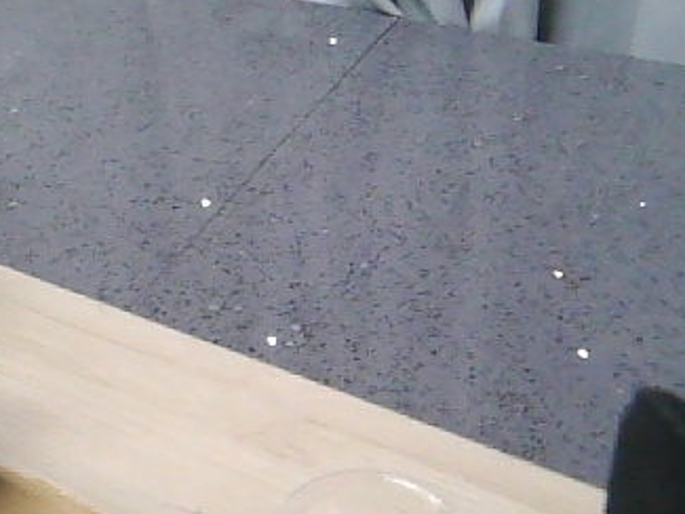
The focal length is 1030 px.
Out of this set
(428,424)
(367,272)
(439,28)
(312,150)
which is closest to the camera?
(428,424)

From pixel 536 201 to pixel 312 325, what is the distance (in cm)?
13.5

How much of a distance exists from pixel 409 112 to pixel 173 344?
22.7 cm

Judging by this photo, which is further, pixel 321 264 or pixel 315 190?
pixel 315 190

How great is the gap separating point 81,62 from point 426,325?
0.302m

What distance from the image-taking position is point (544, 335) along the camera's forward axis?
1.372 feet

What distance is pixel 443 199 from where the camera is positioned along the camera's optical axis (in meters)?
0.493

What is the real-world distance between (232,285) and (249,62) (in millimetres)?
208

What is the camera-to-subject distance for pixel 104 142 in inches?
21.07

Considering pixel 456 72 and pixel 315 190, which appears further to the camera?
pixel 456 72

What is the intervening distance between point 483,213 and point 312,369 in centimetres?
12.9

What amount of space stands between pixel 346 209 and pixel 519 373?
12.6 centimetres

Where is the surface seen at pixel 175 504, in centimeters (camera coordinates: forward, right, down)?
(32.9, -5.3, 7.8)

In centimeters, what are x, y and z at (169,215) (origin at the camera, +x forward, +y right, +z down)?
(48.2, -8.2, -1.9)

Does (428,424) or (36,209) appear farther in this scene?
(36,209)

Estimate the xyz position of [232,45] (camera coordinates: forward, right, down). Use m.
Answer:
(0.623, -0.067, -0.130)

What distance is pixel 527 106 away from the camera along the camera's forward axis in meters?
0.560

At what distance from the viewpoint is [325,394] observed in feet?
1.202

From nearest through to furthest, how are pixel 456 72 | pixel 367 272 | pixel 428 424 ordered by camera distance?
1. pixel 428 424
2. pixel 367 272
3. pixel 456 72

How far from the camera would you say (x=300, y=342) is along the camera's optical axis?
1.361ft

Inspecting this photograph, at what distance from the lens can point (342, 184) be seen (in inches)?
19.80

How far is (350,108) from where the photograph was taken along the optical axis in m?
0.562

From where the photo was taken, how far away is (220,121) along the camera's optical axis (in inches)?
21.67
